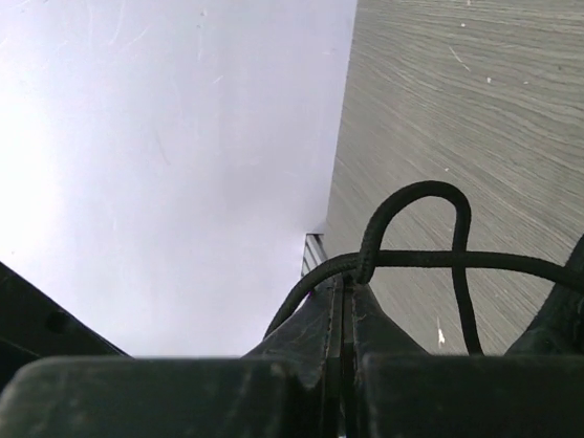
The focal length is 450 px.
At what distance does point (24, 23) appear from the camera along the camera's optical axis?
1.774 feet

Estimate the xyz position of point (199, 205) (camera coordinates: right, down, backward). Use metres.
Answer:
(-0.129, -0.018, -0.671)

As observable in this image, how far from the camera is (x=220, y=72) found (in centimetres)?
59.2

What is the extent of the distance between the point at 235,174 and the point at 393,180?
11.62 inches

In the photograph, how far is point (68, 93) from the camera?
0.579 meters

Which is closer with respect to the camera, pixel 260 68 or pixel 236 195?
pixel 260 68

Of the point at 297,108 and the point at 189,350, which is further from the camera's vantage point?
the point at 189,350

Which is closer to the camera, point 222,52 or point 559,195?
point 559,195

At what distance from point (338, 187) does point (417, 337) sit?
0.260m

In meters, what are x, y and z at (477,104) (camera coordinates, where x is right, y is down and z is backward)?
(0.124, -0.077, -0.290)

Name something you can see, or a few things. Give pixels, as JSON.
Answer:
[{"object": "thin black lace", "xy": [420, 222]}]

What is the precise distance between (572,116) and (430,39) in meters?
0.173

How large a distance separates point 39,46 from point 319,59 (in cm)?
32.1

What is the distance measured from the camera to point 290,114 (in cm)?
62.8

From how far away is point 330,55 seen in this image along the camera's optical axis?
1.955ft

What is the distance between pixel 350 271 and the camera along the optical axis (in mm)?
138

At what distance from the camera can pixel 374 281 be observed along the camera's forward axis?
46.2cm

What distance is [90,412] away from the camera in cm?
3.3
